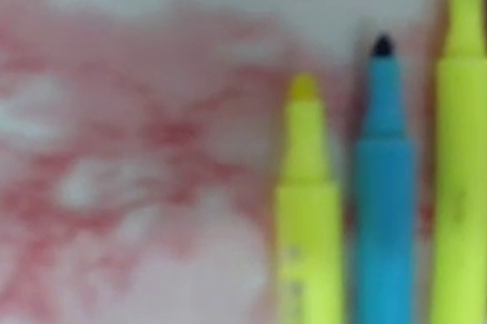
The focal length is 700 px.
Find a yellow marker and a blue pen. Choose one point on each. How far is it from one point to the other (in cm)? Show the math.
Yellow marker: at (304, 196), depth ≈ 15.7 cm
Blue pen: at (384, 152), depth ≈ 16.2 cm
Gap across the image ≈ 2.1 cm
Depth gap = 16.2 − 15.7 = 0.5 cm
Total distance = √(gap across the image² + depth gap²) = √(2.1² + 0.5²) = 2.2 cm
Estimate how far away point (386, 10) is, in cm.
17.9
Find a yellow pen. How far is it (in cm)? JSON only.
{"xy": [467, 75], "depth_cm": 16.9}
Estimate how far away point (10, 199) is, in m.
0.154
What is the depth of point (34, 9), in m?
0.159
